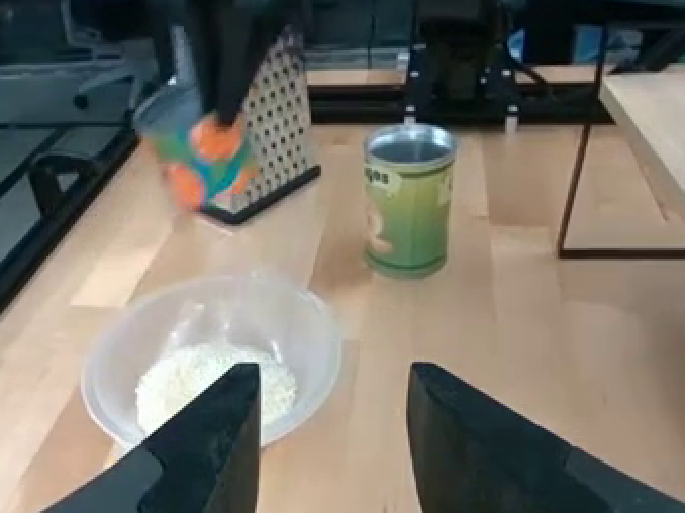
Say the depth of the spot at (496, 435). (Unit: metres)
0.079 m

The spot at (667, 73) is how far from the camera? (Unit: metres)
0.457 m

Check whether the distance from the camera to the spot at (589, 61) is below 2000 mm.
yes

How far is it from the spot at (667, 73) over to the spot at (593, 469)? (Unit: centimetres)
45.1 cm

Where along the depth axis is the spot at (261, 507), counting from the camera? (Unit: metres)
0.353 m

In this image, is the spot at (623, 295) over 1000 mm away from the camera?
no

